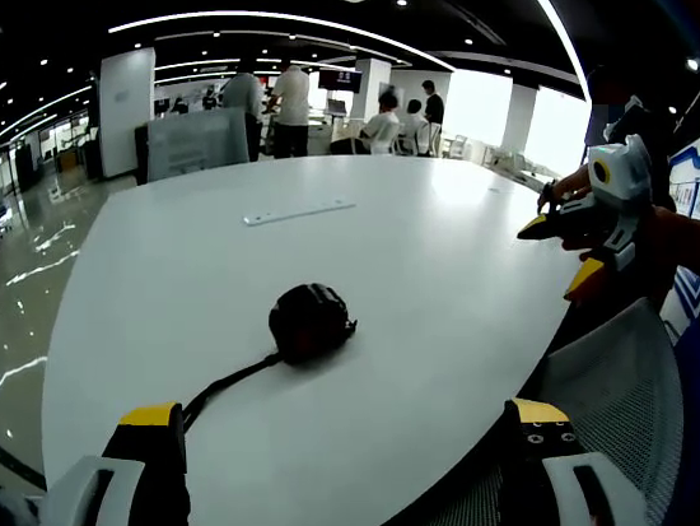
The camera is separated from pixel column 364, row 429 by 233 millimeters.
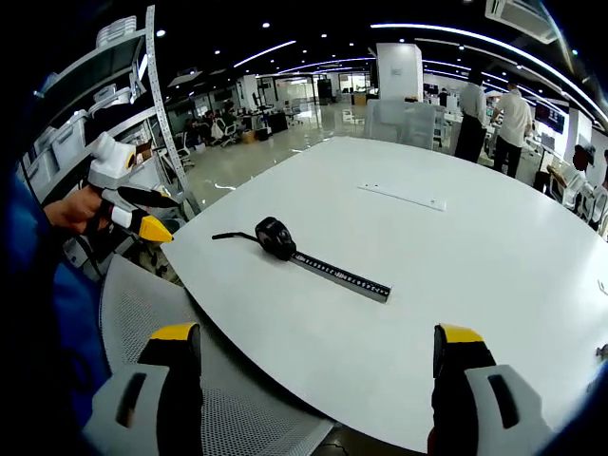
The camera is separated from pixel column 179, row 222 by 1364 millimeters.
